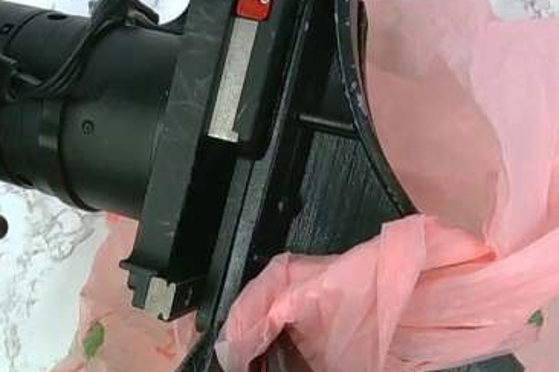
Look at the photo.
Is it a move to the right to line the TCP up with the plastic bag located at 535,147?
Yes.
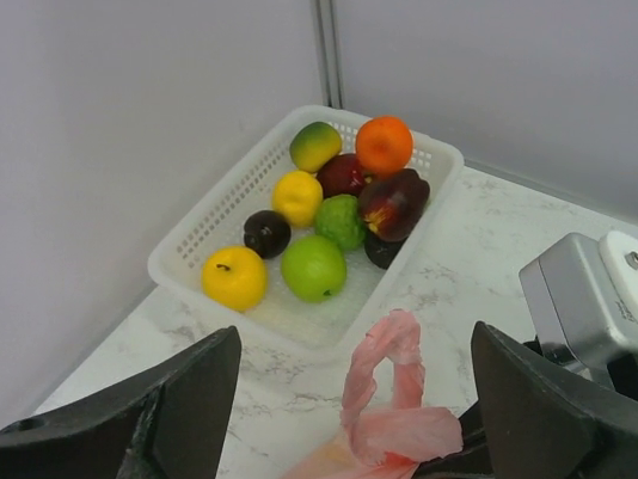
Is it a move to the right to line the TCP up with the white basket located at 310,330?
No.
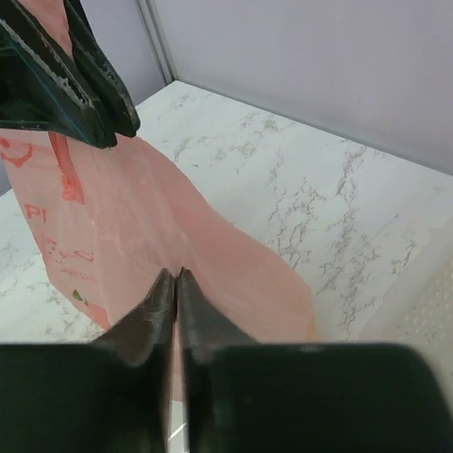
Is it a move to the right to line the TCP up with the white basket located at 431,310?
Yes.
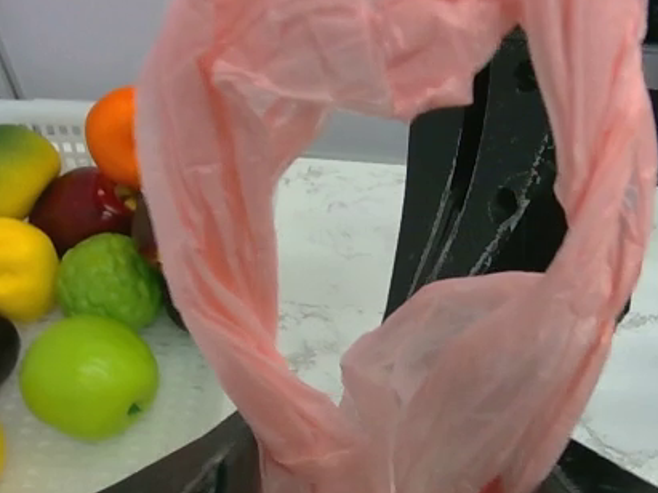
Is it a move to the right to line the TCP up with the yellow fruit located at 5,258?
No.
